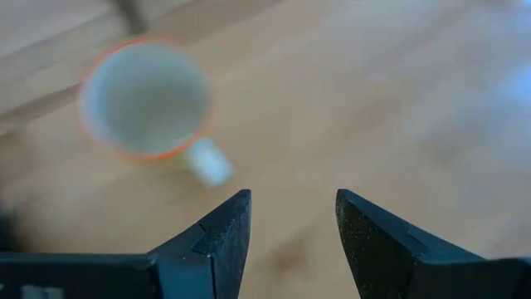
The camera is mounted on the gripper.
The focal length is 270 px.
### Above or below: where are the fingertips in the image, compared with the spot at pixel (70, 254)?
Above.

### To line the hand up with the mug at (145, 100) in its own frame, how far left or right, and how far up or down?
Left 101 millimetres, up 24 millimetres.

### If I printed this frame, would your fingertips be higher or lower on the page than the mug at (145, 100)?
Lower.

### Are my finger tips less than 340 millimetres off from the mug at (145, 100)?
Yes.

